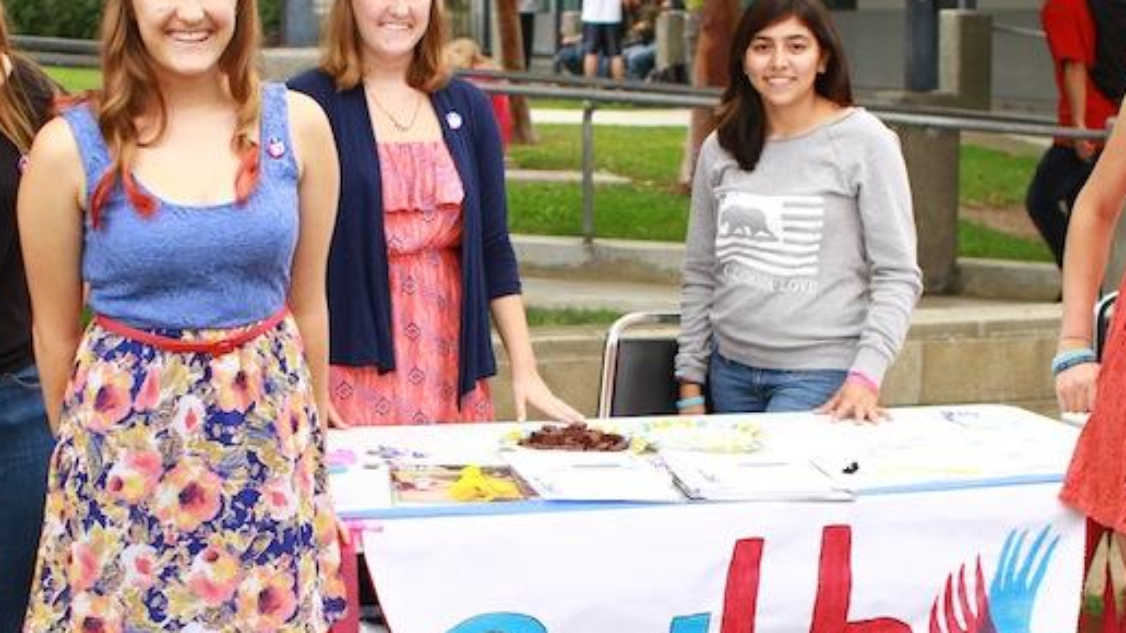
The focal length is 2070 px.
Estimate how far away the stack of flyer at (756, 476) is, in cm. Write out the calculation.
Edge pixels: (670, 475), (841, 482)
Actual size ≈ 32.4 cm
Apparent size = √((841 − 670)² + (482 − 475)²) = 171 px
Distance = focal length × actual size ÷ apparent size = 2070 × 32.4 ÷ 171 = 392.2 cm
